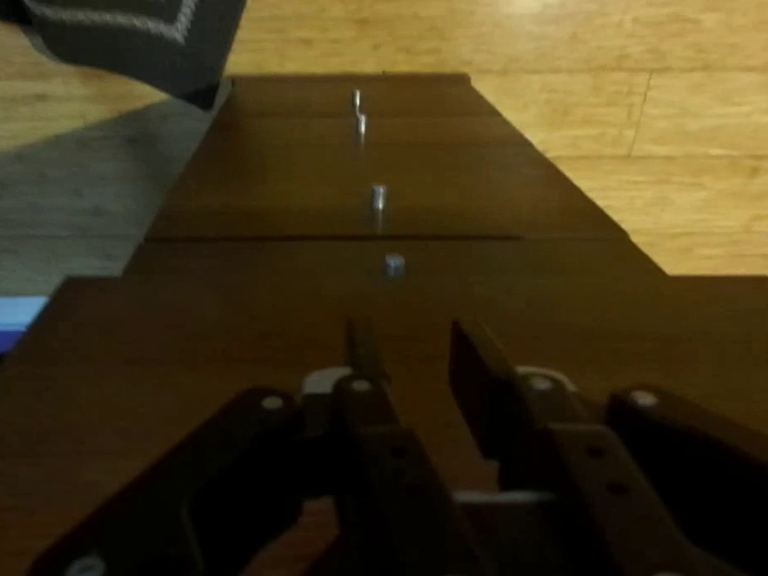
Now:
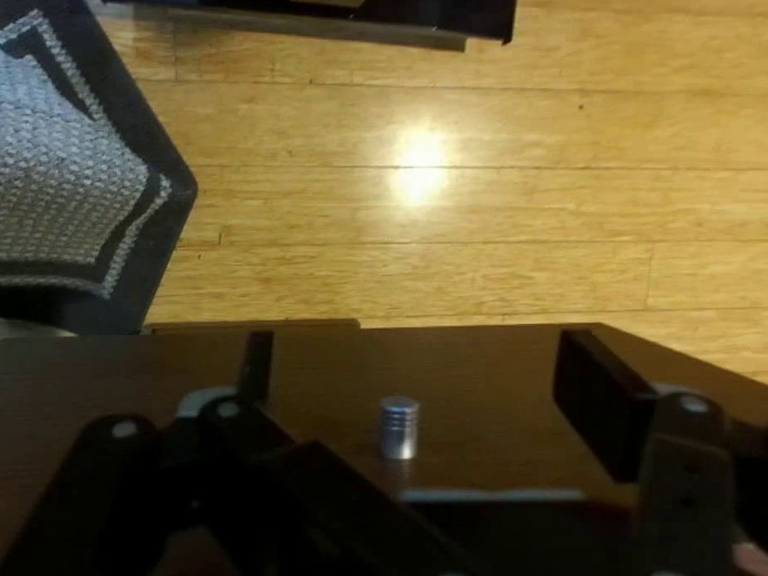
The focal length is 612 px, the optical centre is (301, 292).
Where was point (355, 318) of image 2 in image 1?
[465, 73]
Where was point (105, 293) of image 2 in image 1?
[179, 38]
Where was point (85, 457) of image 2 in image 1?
on the gripper
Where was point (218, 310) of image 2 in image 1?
[305, 60]
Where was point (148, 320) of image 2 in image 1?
[229, 71]
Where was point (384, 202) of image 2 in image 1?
out of view
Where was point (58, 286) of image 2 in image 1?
[128, 27]
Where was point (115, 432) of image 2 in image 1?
on the gripper
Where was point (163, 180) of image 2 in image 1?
out of view
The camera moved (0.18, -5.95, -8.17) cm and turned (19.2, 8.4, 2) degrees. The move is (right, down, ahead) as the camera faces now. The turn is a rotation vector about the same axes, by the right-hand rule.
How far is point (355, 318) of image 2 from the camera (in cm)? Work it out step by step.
In image 1: (465, 73)
Lens distortion: small
Without the rotation = (465, 73) rotated by (-19.2, -8.4, -2) degrees = (361, 286)
Disparity in y = 286 - 318 = -32 px
Pixels from centre = 286 - 292 = -6 px
Depth = (focal length × move down - pixels from centre × move ahead) / disparity = (612 × (-5.95) - (-6) × (-8.17)) / (-32) = (-3641.4 - 49.02) / (-32) = -3690.42 / (-32) = 115.3 cm
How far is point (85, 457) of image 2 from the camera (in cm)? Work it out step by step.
In image 1: it moves with the camera, so can't triangulate
Depth by eye ≈ 10.5 cm
